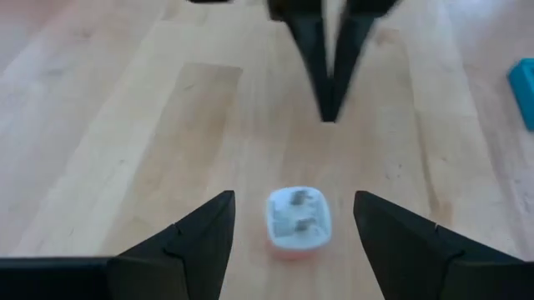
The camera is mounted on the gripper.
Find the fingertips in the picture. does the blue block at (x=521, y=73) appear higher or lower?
In the picture, the blue block at (x=521, y=73) appears higher than the fingertips.
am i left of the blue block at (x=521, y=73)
yes
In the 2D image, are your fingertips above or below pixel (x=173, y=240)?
In the 2D image, the fingertips are above pixel (x=173, y=240).
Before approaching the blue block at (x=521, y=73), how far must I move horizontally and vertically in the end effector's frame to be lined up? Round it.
It's 19 centimetres to the right and 4 centimetres up.
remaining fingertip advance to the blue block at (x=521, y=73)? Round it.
12 centimetres ahead.
